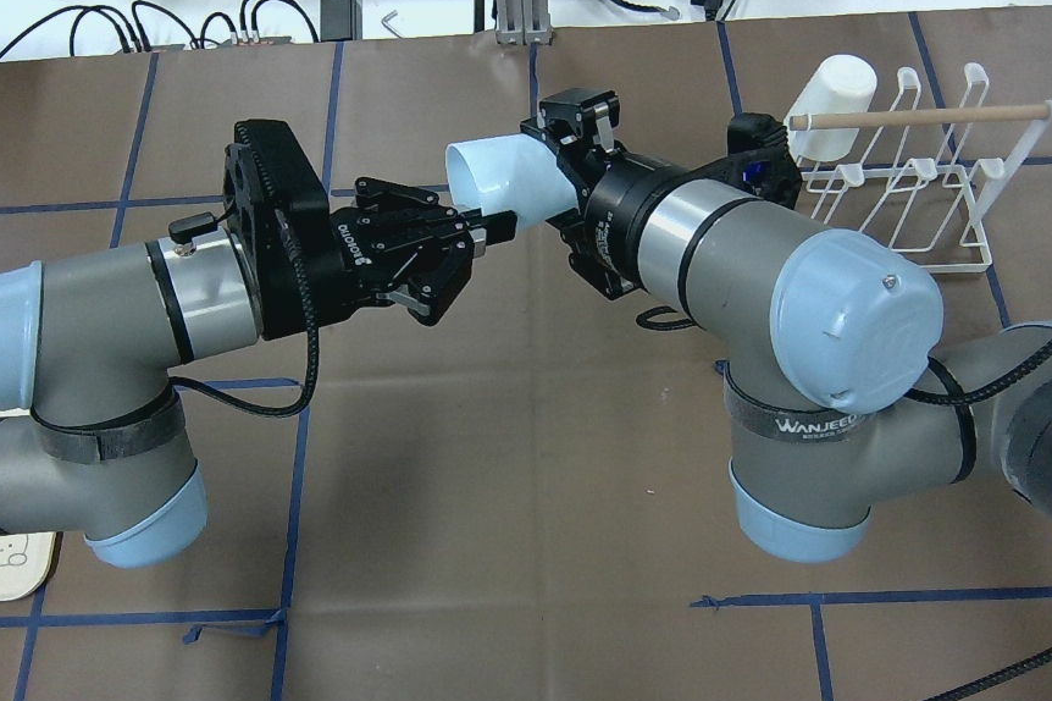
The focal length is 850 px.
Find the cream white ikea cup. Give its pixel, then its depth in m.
(842, 83), 0.817 m
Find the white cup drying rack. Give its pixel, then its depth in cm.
(968, 205), 92.5 cm
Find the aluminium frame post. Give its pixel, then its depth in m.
(524, 20), 1.036 m
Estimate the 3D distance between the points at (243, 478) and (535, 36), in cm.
63.3
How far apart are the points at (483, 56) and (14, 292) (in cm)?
74.7
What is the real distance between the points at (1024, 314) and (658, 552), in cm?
45.9
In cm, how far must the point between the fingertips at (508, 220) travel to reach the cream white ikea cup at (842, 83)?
42.5
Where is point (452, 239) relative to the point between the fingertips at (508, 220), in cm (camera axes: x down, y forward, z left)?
1.9, -3.2, 3.7
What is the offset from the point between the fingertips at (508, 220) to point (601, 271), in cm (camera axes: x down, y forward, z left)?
3.6, 0.1, -6.5
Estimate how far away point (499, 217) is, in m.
0.579
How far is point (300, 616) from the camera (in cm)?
79.8
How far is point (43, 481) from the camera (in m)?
0.507
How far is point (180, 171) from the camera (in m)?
1.020
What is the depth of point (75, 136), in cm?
105.4
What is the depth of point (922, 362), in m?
0.398
